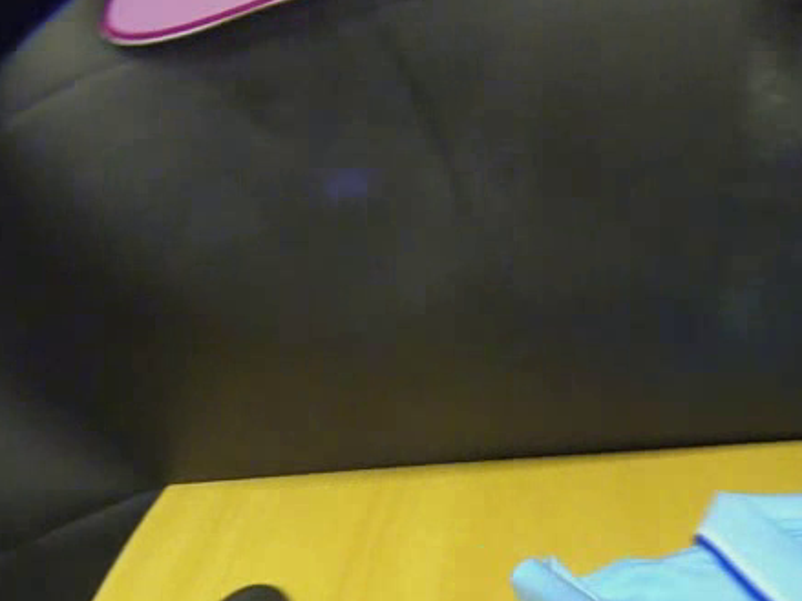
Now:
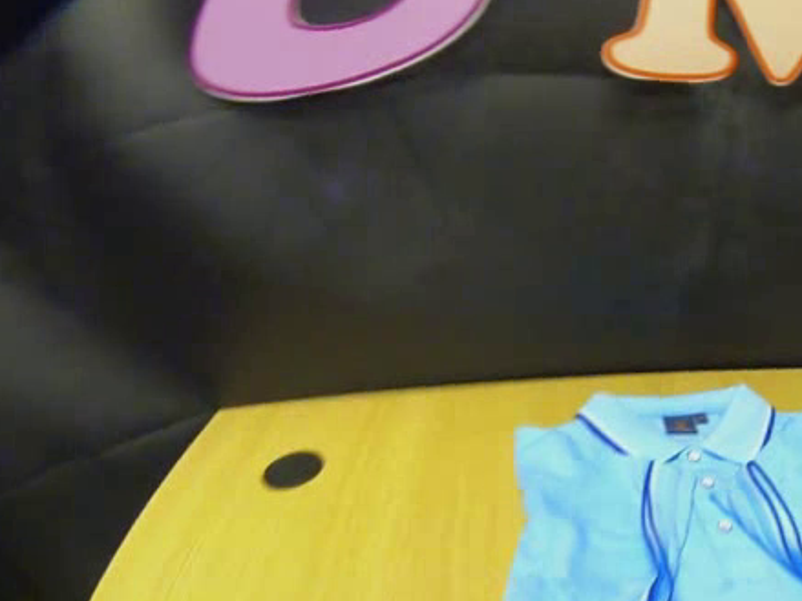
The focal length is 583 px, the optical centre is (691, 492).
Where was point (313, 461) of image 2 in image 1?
out of view
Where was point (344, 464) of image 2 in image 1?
out of view
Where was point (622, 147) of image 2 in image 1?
[772, 86]
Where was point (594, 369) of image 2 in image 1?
[714, 437]
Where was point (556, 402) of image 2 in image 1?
[664, 501]
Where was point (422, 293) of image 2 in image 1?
[439, 319]
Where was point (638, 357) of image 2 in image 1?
[780, 418]
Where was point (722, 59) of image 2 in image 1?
out of view
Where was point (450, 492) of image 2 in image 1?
out of view
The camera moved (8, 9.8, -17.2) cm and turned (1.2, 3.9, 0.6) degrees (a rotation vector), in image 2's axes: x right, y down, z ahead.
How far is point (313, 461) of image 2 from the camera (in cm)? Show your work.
Same point in image 1: out of view, so can't triangulate
Estimated depth ≈ 38.0 cm
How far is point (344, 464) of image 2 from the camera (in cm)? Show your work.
Same point in image 1: out of view, so can't triangulate
Estimated depth ≈ 38.1 cm
